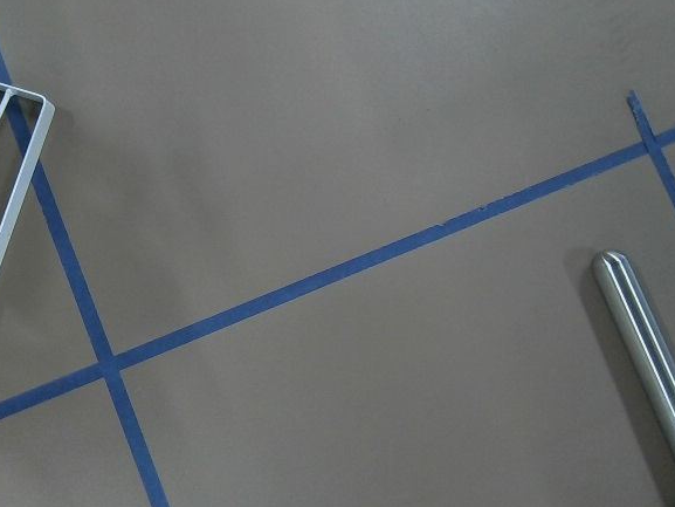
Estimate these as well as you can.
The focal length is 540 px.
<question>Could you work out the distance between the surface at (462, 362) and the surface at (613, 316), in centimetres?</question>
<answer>About 10.9 cm apart.</answer>
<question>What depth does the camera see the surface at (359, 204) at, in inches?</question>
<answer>14.5 in.</answer>
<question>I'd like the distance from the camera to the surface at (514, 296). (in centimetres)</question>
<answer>37.2 cm.</answer>
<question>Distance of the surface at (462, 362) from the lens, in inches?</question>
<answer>Roughly 14.3 in.</answer>
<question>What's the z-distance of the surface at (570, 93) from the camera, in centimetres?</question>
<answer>39.2 cm, roughly.</answer>
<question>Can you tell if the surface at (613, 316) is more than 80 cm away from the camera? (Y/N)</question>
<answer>N</answer>
